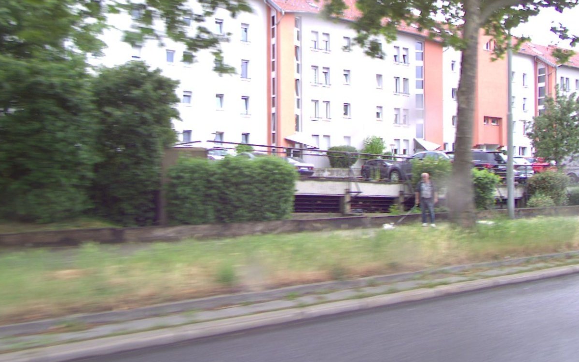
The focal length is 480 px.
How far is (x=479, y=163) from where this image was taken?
750 inches

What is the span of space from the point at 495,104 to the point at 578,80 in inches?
661

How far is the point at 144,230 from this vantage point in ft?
35.7

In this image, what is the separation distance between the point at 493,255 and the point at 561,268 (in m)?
1.05

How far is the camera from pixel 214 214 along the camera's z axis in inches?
488

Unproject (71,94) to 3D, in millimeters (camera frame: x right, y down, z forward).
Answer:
(-4885, -1851, 10310)

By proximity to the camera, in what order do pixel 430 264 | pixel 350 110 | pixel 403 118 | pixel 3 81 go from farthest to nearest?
pixel 403 118, pixel 350 110, pixel 3 81, pixel 430 264

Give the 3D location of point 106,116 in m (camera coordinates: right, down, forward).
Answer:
(-4.73, -1.59, 11.98)

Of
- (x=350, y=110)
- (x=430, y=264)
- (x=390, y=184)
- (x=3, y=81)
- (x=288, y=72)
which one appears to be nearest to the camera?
(x=430, y=264)

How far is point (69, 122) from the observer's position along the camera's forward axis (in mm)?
10062

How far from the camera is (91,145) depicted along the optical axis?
1078 cm

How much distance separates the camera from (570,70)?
194 ft

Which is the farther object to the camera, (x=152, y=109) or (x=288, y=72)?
(x=288, y=72)

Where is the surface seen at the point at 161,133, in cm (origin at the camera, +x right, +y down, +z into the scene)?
(-333, -117, 1210)

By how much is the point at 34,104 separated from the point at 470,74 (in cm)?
883

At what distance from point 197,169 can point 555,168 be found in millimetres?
16554

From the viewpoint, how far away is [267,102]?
36668mm

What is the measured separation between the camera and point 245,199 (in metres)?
12.4

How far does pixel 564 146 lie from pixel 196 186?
17.8m

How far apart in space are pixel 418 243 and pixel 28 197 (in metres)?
7.96

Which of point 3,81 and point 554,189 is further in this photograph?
point 554,189

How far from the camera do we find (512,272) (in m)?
6.88

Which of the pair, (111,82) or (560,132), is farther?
(560,132)
